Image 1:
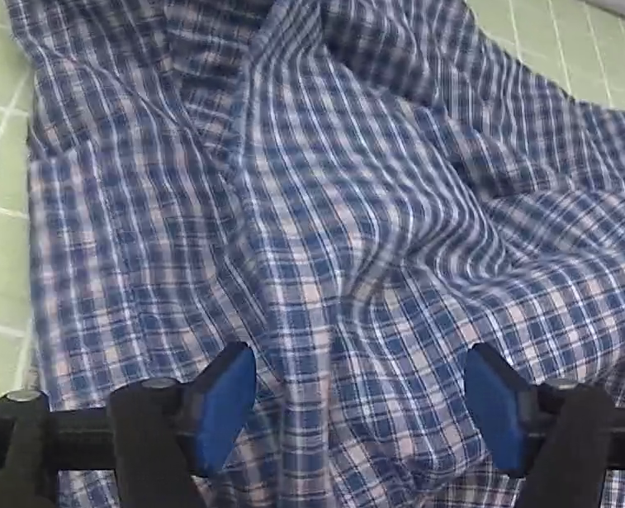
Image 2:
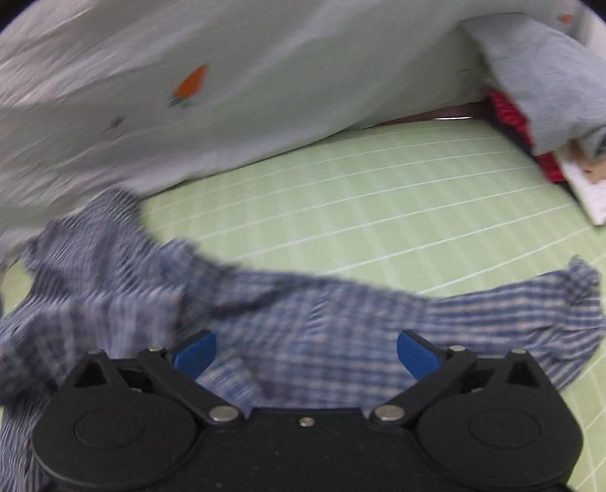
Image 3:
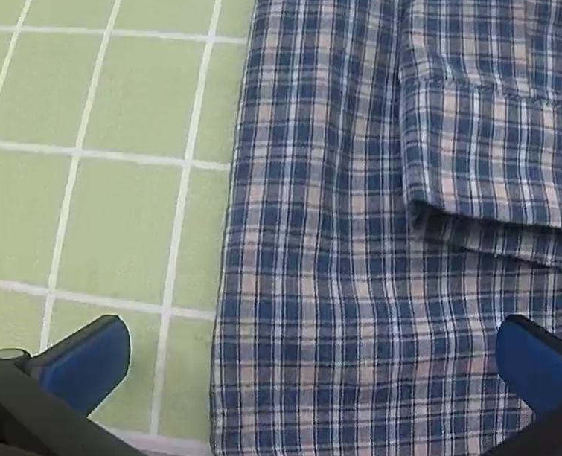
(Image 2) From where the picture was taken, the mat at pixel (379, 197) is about 30.5 centimetres away.
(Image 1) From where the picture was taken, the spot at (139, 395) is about 10.1 centimetres away.
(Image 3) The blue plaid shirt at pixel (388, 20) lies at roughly 17.3 centimetres from the camera.
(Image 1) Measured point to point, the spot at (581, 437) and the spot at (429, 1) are 29.7 centimetres apart.
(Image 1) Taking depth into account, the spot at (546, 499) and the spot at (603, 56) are 41.3 centimetres apart.
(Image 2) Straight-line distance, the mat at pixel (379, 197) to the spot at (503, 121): 27.6 centimetres.
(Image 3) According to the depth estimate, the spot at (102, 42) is 18.1 centimetres from the camera.
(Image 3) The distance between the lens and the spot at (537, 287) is 15.5 centimetres.
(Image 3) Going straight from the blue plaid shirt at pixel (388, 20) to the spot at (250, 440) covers 13.7 centimetres.
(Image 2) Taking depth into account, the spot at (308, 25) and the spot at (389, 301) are 31.2 centimetres apart.
